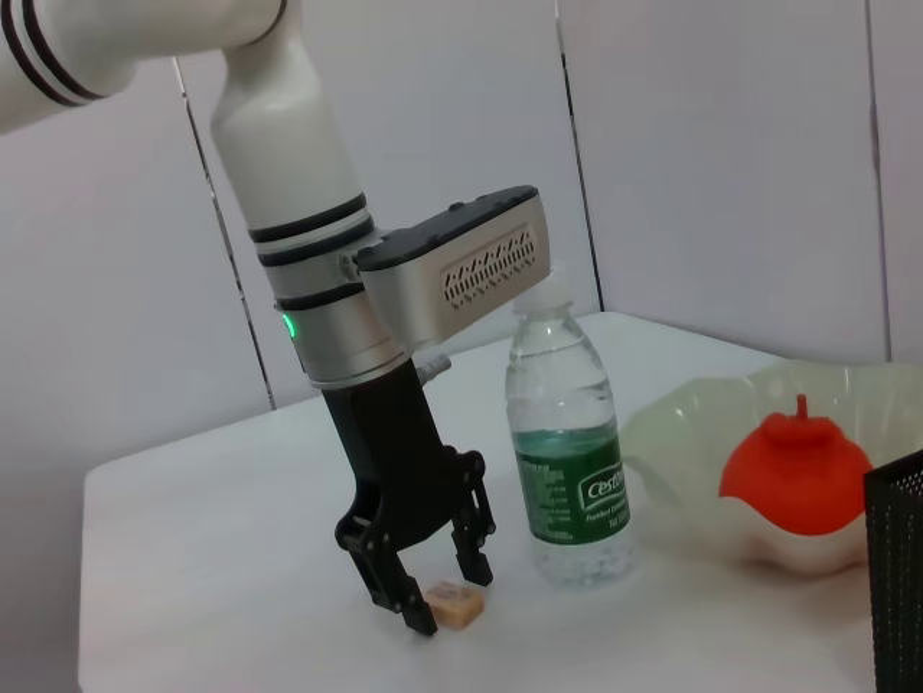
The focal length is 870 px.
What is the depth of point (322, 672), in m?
0.47
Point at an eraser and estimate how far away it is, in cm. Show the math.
Location: (456, 607)
Edge pixels: (451, 628), (456, 583)
Size in the image = sqrt((456 - 451)^2 + (628 - 583)^2) = 45 px
Actual size ≈ 2.6 cm
Depth = focal length * actual size / size in the image = 870 * 2.6 / 45 = 50.3 cm
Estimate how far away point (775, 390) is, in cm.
60.4
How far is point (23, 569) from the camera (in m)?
0.88
